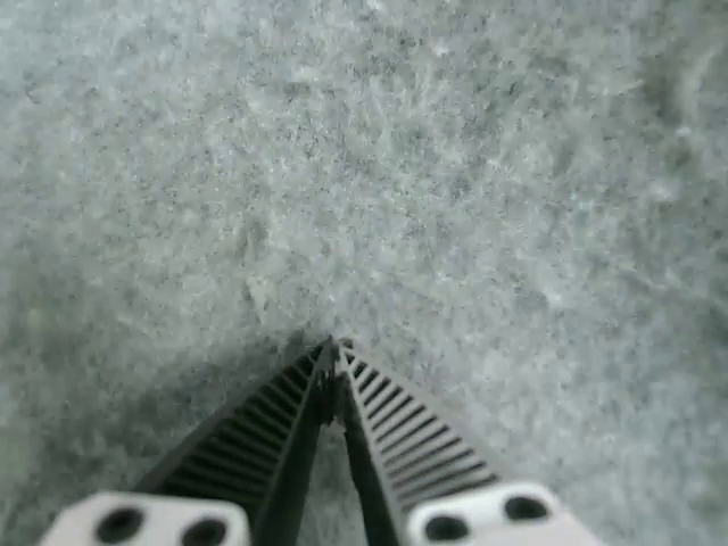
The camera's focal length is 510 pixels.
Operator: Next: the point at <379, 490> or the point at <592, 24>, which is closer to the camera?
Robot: point at <379, 490>
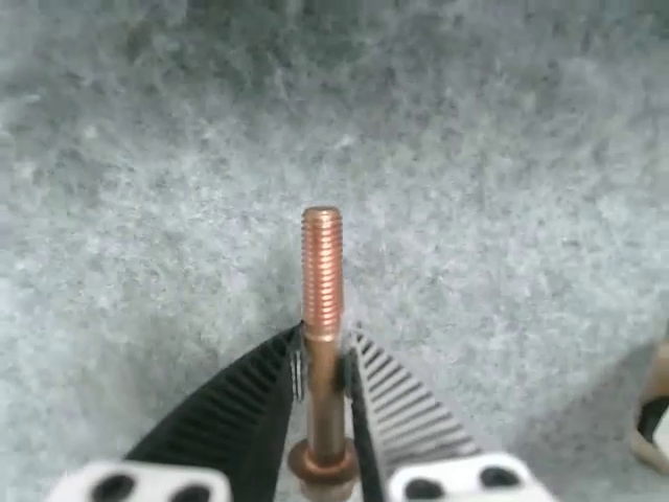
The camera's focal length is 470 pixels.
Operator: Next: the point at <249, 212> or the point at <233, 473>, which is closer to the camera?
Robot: point at <233, 473>
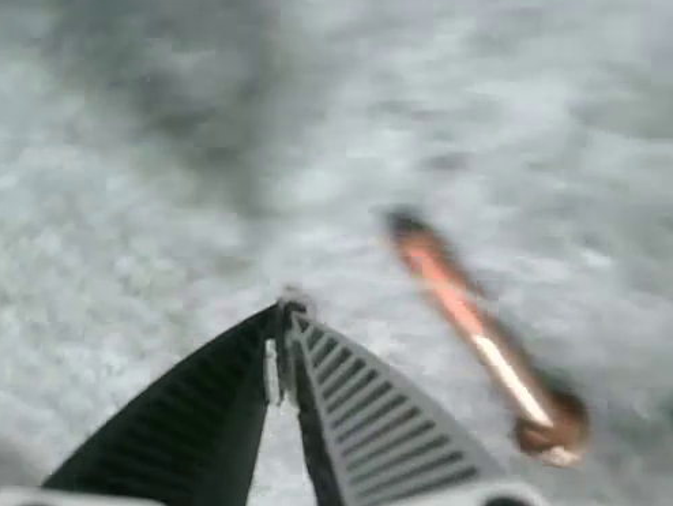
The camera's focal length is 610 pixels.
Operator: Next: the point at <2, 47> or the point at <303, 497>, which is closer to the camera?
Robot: point at <2, 47>
